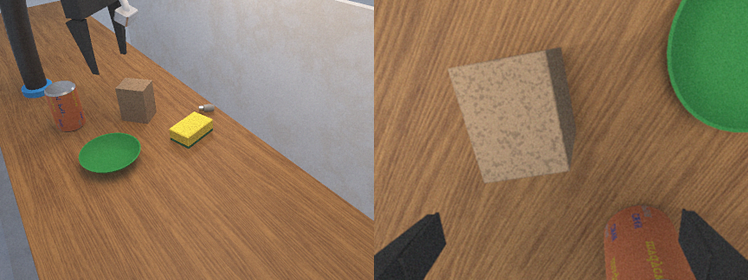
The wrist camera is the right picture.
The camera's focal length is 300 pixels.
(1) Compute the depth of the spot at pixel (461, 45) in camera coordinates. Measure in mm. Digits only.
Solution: 266
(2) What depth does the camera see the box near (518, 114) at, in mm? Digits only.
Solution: 181
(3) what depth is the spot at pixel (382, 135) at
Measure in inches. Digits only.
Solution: 11.8
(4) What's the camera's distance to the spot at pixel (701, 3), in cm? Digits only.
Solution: 22.8
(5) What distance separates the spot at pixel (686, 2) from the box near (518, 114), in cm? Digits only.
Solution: 14.7
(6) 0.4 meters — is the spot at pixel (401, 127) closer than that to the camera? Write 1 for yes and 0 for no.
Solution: 1
